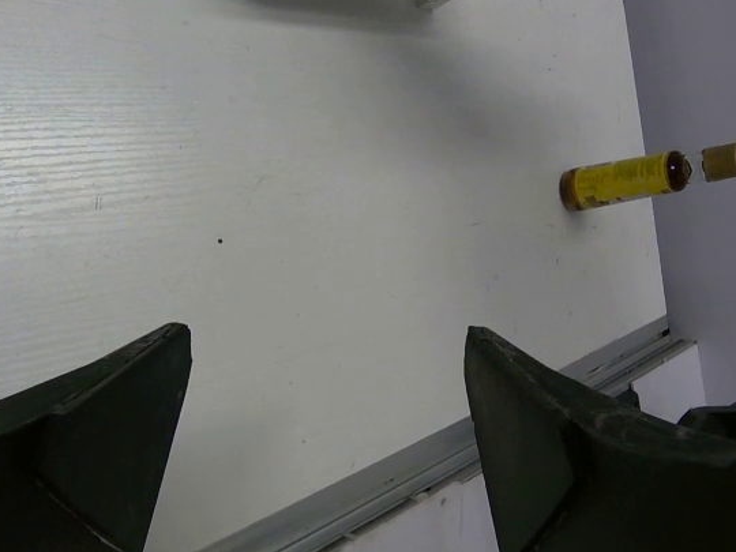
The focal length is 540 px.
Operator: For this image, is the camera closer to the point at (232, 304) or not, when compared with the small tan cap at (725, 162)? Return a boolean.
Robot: true
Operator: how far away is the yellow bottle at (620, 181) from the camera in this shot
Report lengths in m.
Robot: 0.506 meters
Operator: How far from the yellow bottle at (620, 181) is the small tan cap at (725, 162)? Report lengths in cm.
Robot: 8.3 centimeters
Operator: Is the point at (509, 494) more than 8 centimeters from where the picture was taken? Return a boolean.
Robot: true
